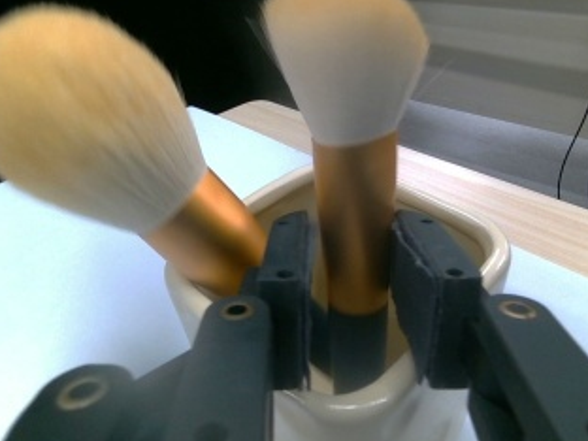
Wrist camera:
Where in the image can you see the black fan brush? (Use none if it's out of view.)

none

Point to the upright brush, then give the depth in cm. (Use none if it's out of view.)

column 351, row 164, 8.1 centimetres

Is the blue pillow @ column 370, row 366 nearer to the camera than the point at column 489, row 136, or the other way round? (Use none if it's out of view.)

none

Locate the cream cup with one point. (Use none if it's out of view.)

column 483, row 253

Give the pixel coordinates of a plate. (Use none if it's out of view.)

none

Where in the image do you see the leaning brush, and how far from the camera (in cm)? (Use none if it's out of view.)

column 97, row 155, 8.8 centimetres

